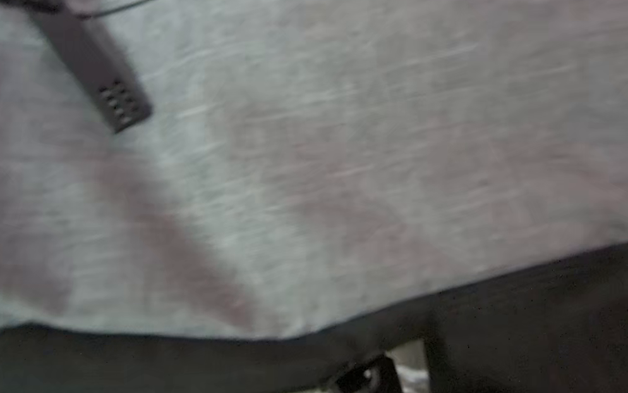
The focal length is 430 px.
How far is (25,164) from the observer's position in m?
0.088

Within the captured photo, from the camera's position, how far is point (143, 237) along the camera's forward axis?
8.6 centimetres

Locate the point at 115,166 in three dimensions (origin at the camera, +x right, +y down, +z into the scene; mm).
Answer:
(-39, -6, 90)

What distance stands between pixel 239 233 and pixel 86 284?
0.090ft

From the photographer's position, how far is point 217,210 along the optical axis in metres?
0.087

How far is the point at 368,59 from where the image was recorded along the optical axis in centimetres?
8.5

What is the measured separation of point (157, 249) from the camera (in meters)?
0.085

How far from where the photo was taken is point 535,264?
0.080 metres

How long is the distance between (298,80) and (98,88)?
0.042 metres

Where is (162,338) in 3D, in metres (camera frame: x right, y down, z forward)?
(-0.026, 0.023, 0.084)

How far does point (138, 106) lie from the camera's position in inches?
3.64

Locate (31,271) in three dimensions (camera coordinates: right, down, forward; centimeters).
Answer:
(-4.9, 1.1, 8.3)

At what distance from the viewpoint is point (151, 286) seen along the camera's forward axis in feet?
0.273

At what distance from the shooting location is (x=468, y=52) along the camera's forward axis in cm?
8.2

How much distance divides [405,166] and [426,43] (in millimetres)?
24

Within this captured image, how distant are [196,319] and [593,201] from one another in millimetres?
78

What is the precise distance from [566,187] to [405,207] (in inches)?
1.26
